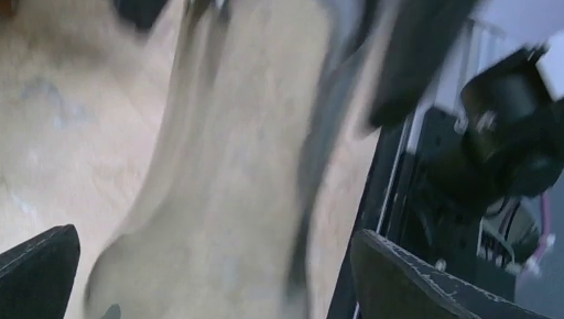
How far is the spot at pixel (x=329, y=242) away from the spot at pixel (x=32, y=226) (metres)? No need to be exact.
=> 0.23 m
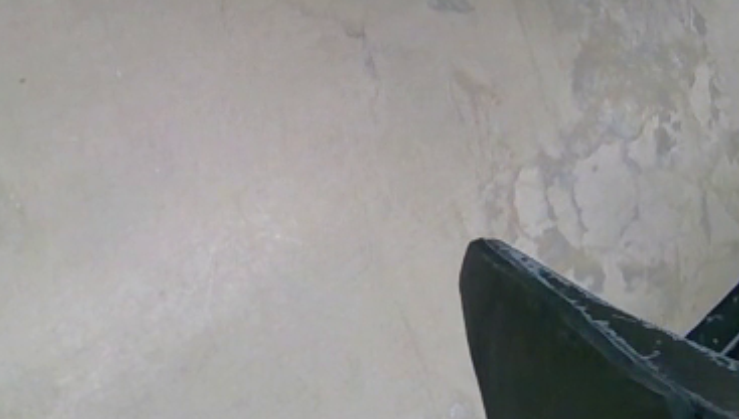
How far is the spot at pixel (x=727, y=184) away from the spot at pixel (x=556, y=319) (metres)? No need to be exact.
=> 0.55 m
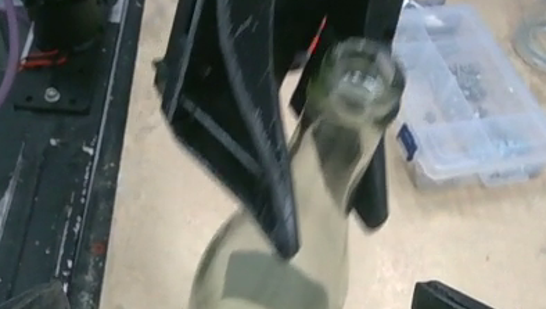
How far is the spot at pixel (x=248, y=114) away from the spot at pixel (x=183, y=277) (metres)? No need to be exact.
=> 0.28 m
